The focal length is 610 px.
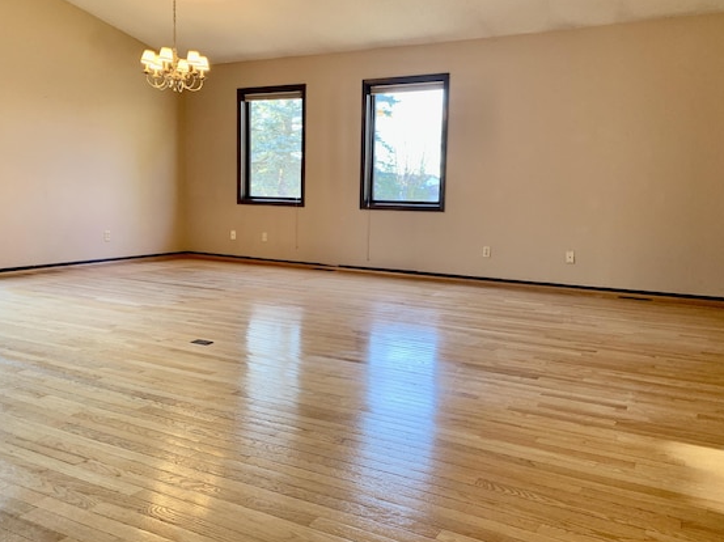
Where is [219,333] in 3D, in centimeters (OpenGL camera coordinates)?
(-97, -42, -413)

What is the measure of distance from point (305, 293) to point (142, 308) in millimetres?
1527

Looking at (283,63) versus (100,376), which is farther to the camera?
(283,63)

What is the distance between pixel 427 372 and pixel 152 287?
363cm

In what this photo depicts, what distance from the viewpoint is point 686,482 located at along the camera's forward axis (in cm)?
209

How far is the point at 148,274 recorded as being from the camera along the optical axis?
22.7ft

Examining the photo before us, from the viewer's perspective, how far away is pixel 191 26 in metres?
7.13

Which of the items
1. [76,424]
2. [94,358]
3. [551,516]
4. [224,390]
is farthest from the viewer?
[94,358]

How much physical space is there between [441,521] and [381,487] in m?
0.27

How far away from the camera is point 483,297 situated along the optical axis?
230 inches

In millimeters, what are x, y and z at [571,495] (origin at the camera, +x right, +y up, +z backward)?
(677, -726, -1974)

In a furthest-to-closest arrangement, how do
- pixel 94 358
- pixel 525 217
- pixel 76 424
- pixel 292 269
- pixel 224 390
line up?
1. pixel 292 269
2. pixel 525 217
3. pixel 94 358
4. pixel 224 390
5. pixel 76 424

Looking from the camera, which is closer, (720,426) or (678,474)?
(678,474)

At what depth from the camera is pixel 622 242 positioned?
603 centimetres

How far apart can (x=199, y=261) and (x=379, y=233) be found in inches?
103

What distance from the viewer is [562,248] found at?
20.8ft

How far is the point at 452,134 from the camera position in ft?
22.2

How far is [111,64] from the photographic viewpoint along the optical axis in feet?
24.5

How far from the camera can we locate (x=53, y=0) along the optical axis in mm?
6754

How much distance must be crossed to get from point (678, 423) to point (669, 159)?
12.7 feet

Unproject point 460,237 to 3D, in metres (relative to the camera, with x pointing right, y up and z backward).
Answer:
(1.10, 0.38, -6.83)

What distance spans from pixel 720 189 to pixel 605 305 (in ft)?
4.94

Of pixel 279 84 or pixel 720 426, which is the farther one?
pixel 279 84
